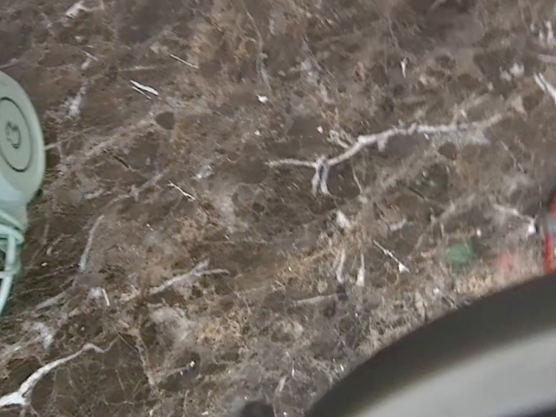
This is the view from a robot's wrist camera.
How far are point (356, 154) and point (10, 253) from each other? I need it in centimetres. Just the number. 27.5
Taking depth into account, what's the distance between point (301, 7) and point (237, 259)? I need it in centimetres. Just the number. 23.1
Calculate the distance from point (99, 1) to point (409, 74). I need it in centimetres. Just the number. 29.4
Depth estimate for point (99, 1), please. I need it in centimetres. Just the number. 44.8
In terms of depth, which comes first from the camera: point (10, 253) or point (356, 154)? point (10, 253)
